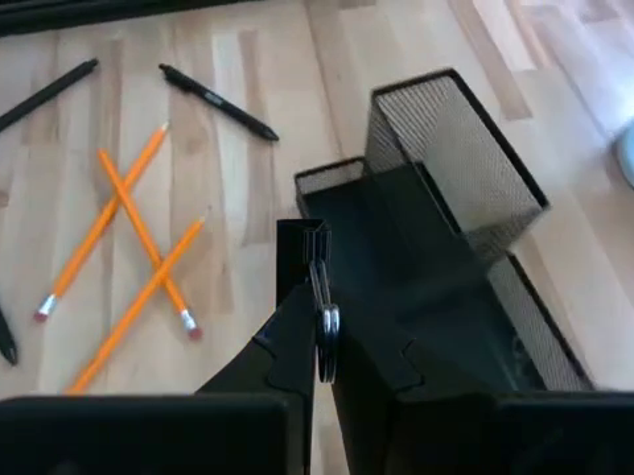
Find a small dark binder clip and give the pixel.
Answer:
(303, 251)

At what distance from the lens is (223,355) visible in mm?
284

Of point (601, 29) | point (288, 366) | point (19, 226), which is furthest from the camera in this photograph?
point (601, 29)

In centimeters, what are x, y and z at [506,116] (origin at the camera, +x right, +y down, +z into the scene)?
(15.9, -10.2, 37.2)

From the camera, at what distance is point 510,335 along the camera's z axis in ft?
0.949

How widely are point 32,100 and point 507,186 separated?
1.321ft

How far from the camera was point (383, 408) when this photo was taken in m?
0.067

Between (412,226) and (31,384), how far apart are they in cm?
27.1

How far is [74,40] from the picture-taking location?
417 mm

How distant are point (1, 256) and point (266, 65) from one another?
277 millimetres

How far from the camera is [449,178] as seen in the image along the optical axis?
1.014 ft

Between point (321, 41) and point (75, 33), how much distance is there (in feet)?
0.833

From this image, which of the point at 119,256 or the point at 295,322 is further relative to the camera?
the point at 119,256

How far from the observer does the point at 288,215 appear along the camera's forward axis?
33.0 cm

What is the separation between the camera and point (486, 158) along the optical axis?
25.4 cm

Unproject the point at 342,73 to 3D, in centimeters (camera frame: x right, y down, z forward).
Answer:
(2.3, -15.1, 39.5)

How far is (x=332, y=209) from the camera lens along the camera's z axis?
32.9 centimetres

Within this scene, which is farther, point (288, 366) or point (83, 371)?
point (83, 371)
